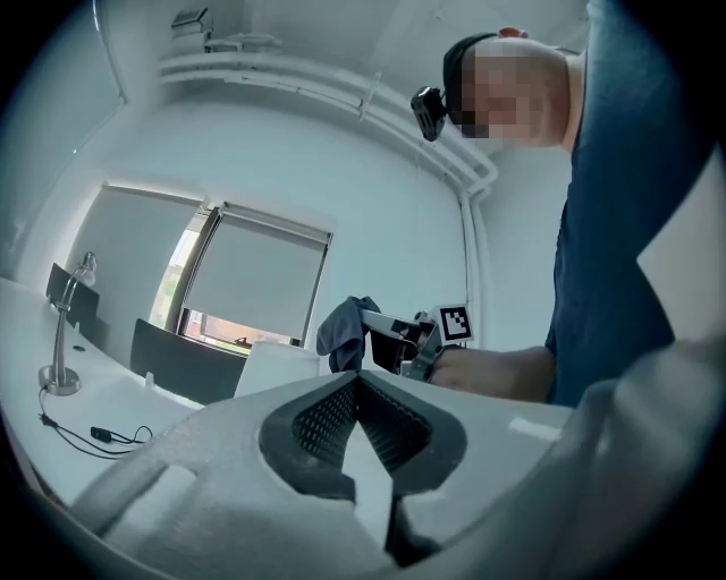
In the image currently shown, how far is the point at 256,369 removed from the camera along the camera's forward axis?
0.708 ft

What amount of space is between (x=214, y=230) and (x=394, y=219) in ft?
3.766

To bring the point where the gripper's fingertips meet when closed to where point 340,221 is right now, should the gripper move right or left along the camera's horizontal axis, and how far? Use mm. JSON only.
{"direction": "left", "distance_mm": 127}

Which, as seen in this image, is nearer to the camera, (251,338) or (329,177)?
(329,177)

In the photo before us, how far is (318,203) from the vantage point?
35.55 inches

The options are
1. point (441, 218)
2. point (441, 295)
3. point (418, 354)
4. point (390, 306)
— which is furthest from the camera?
point (441, 218)

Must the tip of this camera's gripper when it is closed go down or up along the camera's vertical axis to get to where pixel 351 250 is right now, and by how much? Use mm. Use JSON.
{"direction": "up", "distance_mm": 255}

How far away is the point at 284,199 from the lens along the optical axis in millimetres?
843

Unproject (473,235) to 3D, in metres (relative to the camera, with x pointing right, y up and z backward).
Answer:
(0.956, 0.461, -1.282)

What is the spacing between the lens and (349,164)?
1066 mm

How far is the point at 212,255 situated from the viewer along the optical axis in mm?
813

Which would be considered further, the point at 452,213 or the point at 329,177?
the point at 452,213

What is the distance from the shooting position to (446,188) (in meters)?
1.408

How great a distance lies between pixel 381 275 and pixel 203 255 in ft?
3.478

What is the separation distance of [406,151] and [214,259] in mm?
1795

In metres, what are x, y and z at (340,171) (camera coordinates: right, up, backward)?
(-0.143, 0.793, -1.020)

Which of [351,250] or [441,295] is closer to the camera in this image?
[351,250]

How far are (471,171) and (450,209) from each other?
46.1cm

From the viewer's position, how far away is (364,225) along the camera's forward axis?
96.5 cm

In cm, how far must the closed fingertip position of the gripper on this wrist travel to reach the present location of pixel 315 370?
18.3

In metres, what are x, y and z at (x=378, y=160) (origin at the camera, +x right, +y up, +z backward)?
(0.131, 1.032, -1.181)

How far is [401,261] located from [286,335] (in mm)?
779

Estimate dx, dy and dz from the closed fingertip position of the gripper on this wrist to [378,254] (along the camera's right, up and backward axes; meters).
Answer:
(0.084, 0.247, -0.837)

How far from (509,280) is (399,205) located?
3.271 feet

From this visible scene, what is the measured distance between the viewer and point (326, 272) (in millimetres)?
846

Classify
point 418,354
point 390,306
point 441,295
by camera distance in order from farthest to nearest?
point 441,295, point 390,306, point 418,354

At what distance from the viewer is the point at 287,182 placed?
2.858 feet
